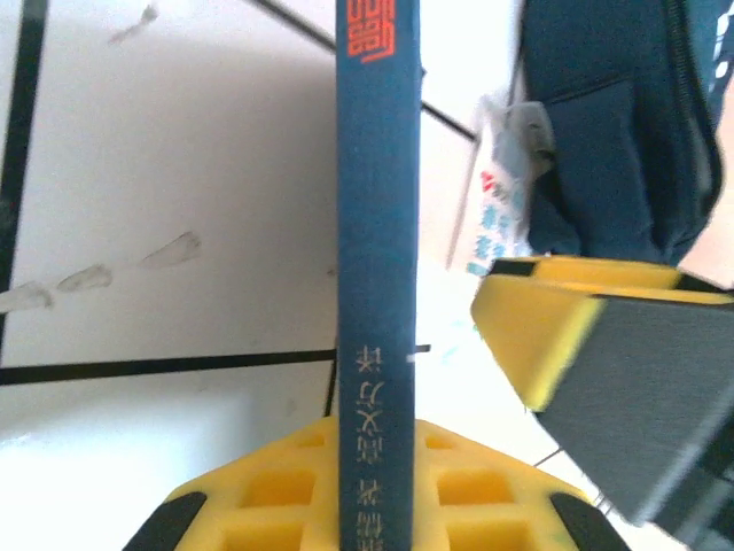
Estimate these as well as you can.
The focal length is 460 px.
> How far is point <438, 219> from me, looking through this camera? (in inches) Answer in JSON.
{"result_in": 7.8}
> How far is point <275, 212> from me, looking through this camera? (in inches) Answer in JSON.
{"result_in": 5.3}
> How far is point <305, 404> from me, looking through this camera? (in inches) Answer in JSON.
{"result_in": 6.1}
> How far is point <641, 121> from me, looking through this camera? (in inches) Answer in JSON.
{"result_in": 8.4}
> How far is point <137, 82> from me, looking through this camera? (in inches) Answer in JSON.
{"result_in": 4.0}
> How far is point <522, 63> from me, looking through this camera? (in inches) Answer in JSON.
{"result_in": 9.4}
